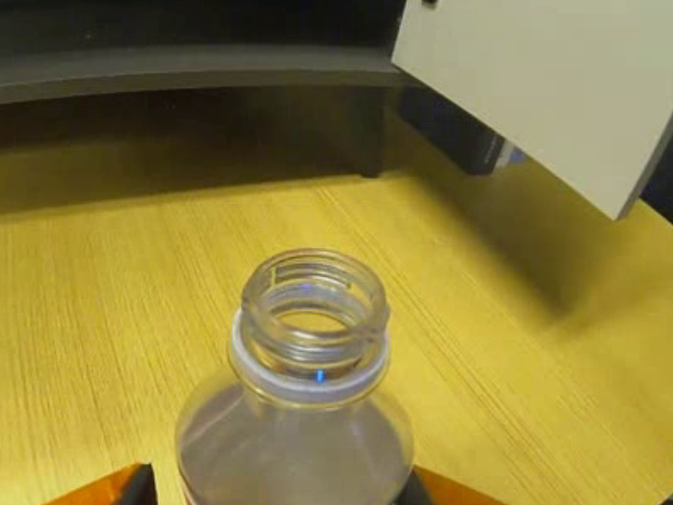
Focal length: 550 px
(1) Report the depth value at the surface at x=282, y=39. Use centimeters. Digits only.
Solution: 39.5
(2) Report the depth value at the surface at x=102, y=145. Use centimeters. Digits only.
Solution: 43.0
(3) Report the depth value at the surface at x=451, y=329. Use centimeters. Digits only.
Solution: 34.5
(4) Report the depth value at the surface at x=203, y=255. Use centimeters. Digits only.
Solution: 35.1
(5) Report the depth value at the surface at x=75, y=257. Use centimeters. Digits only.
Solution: 32.3
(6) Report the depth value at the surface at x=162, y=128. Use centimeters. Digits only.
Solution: 47.0
